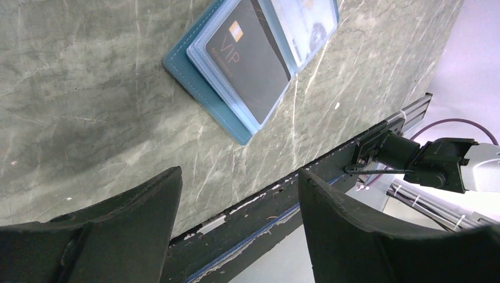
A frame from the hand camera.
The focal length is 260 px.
Test item: indicate whether the blue card holder at (177, 63) is located left or right of the gripper.
=> Left
Relative to the gripper, how far over to the left or right is the white credit card at (306, 16), in centimetres?
=> Right by 5.0cm
How far does the hand need to go straight ahead to be even with the white credit card at (306, 16), in centimetres?
=> 12.6cm
How far ahead of the fingertips is the blue card holder at (177, 63), measured along the gripper's pointing direction, in centimetres?
=> 5.0cm
